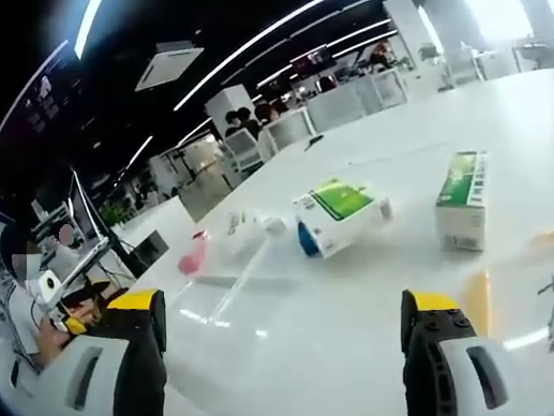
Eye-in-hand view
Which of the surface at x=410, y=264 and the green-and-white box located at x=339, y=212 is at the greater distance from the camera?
green-and-white box located at x=339, y=212
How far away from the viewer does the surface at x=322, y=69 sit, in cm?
285.1
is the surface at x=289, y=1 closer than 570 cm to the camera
yes
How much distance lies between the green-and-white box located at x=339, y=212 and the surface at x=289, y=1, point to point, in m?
4.154
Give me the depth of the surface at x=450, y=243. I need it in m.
0.176
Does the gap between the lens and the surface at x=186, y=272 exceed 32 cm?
yes
